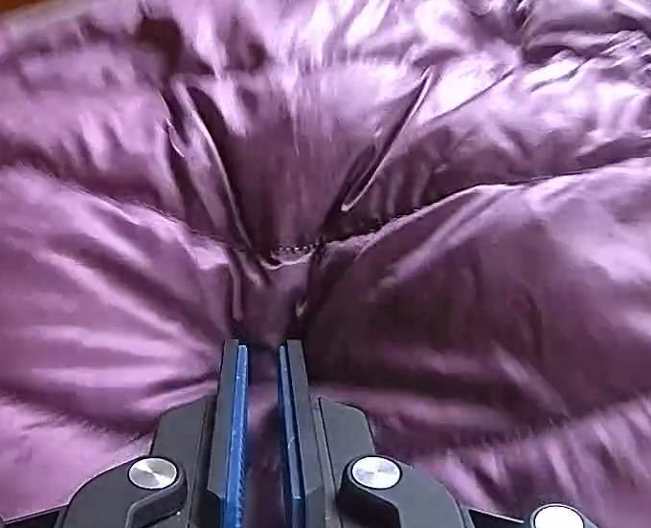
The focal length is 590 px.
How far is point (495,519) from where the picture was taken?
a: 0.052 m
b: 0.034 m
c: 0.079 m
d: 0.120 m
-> c
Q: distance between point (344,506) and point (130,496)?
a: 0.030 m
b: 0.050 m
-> a
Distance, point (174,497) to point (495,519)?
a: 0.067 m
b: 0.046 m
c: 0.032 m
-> b
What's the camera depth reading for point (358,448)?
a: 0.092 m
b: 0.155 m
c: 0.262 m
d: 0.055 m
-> a
